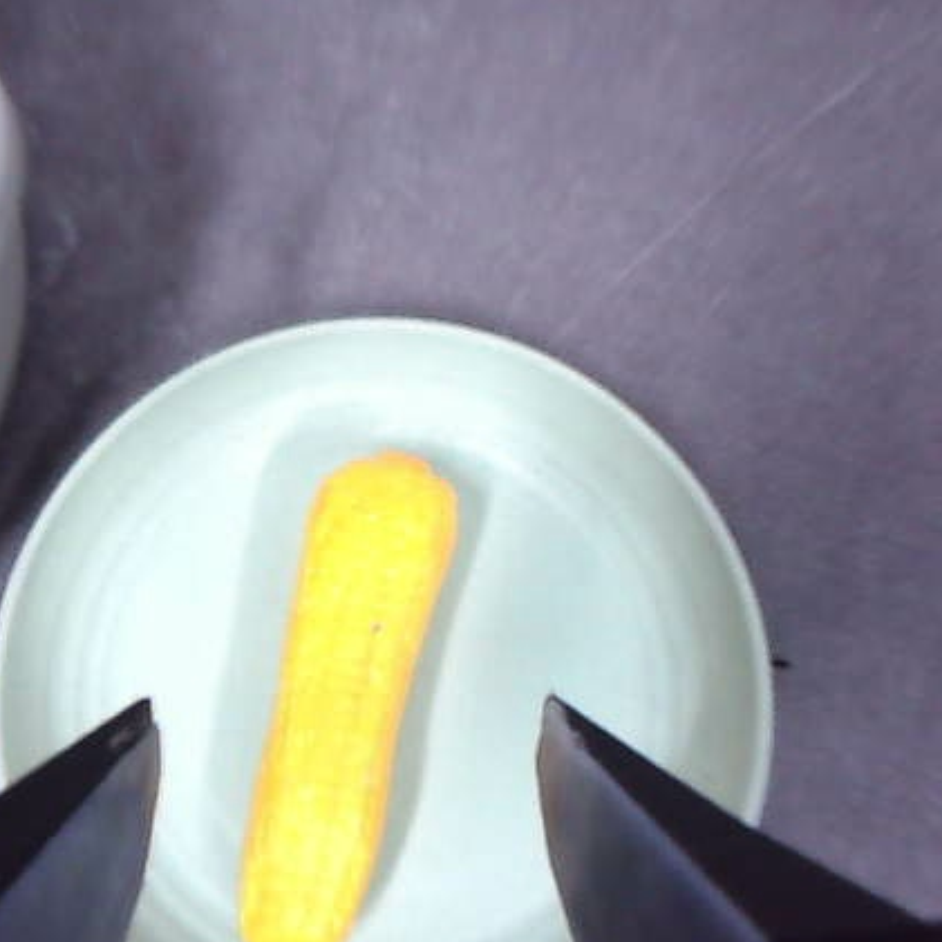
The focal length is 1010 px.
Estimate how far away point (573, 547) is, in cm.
28.3
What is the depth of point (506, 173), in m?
0.318
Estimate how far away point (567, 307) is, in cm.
30.7
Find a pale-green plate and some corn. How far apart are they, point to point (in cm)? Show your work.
Pale-green plate: at (627, 558), depth ≈ 27.9 cm
Corn: at (347, 701), depth ≈ 24.2 cm
Offset across the image ≈ 8.4 cm
Depth offset = 27.9 − 24.2 = 3.7 cm
Straight-line distance = √(offset across the image² + depth offset²) = √(8.4² + 3.7²) = 9.2 cm
